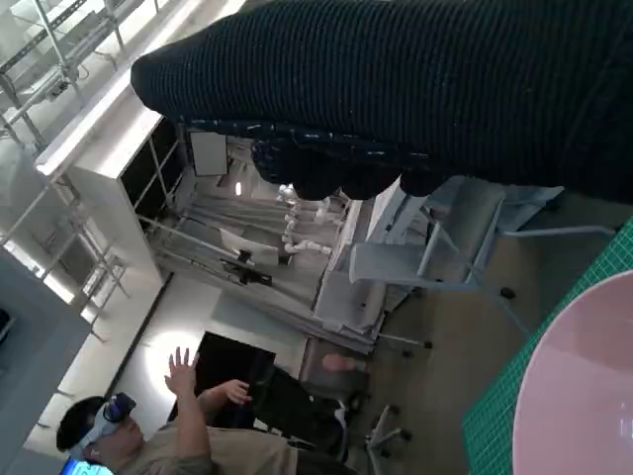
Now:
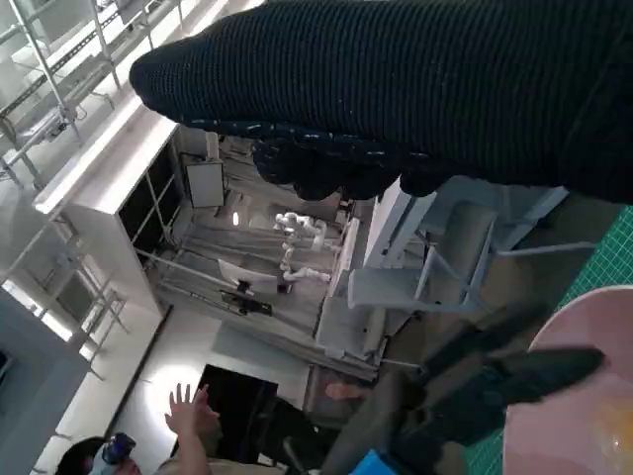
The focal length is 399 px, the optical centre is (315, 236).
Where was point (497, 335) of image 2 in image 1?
moved
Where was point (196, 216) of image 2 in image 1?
[198, 184]
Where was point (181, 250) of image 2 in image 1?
[183, 218]
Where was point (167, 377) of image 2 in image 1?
[167, 341]
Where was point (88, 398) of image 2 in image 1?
[89, 359]
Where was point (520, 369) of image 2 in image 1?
moved
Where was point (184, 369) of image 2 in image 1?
[184, 335]
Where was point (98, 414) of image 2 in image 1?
[99, 374]
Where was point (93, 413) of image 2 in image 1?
[94, 373]
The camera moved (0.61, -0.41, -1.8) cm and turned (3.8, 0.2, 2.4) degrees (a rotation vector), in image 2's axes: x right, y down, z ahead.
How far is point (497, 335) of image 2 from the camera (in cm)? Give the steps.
Match in image 1: it moved, so can't triangulate
Estimated depth ≈ 19.8 cm
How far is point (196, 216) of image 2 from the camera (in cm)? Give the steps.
Match in image 1: (198, 184)
Lens distortion: small
Corrected for the turn = (198, 184) rotated by (-3.8, -0.2, -2.4) degrees = (196, 216)
Parallax in x = 196 − 196 = 0 px, too small to triangulate
Estimated depth ≈ 427.1 cm
